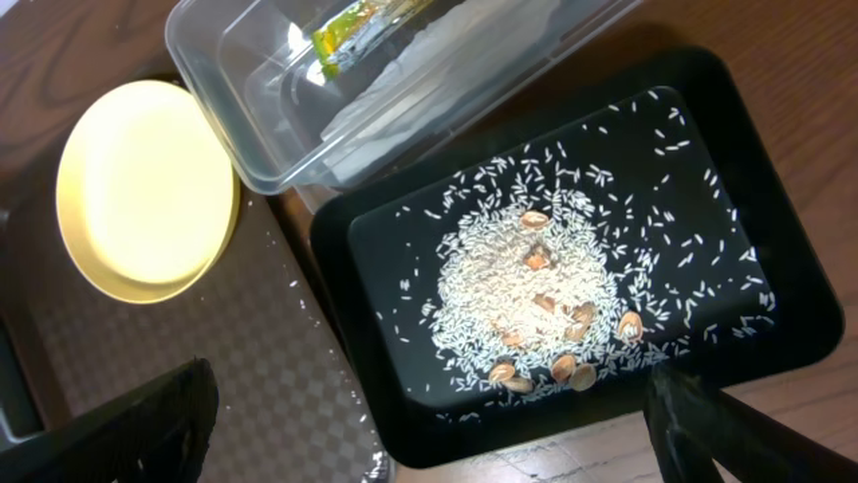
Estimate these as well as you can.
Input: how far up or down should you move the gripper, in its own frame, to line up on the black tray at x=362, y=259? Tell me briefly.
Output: Go 0.079 metres down.
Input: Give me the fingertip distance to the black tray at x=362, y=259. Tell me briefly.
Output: 0.239 metres in a straight line.
